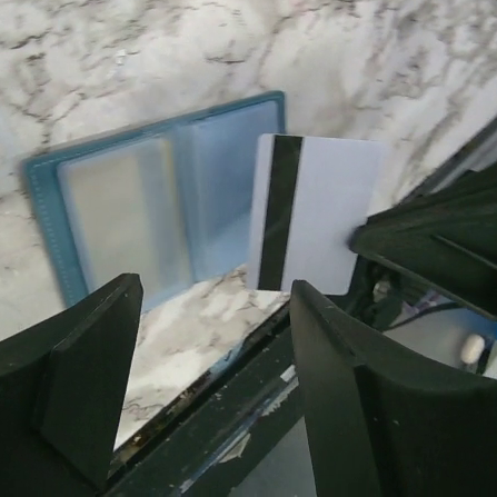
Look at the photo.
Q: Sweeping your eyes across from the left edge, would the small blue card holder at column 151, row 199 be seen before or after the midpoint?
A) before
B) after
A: A) before
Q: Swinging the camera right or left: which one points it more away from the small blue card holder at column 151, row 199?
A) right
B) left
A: A) right
